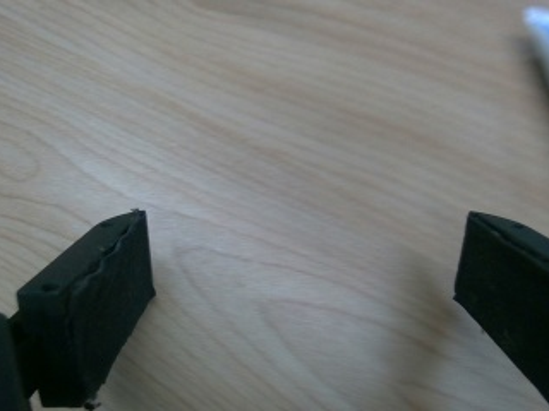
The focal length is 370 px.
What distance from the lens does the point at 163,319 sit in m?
0.10

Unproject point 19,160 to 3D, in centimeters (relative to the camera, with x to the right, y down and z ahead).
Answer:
(-8.1, -1.5, 11.7)

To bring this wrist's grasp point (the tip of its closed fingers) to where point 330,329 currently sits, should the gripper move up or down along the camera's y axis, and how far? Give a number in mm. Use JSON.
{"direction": "down", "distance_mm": 27}

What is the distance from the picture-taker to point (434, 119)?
13.4cm

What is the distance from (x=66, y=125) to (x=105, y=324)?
0.09m

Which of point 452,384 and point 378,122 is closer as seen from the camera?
point 452,384

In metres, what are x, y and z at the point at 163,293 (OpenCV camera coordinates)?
(-0.030, 0.024, 0.101)

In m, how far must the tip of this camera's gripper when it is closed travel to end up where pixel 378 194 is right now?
0.03

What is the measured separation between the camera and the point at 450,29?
0.16 metres

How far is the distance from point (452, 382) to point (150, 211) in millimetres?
96

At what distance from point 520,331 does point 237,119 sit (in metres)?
0.10

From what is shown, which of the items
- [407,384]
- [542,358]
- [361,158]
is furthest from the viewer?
[361,158]

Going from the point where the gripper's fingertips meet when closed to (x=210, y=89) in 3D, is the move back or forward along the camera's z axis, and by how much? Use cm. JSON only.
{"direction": "forward", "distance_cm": 2.2}

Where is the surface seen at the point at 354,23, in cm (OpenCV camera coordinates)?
(3.3, -7.6, 15.4)

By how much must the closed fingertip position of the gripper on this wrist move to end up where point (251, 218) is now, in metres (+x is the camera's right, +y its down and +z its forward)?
(-0.015, -0.003, 0.000)

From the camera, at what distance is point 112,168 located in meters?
0.12

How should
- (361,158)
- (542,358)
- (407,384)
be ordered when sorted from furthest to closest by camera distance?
(361,158)
(407,384)
(542,358)

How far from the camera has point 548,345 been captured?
0.07 meters

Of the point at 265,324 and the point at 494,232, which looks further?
the point at 265,324

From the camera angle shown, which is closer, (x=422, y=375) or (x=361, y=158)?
(x=422, y=375)

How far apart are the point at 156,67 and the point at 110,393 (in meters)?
0.11

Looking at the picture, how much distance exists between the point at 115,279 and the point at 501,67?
0.16m

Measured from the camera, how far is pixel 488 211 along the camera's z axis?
0.12 meters

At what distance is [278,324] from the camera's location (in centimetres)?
10.0

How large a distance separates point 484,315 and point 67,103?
14.0 centimetres

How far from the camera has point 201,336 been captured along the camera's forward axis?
97mm

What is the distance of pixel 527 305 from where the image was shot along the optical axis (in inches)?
2.70
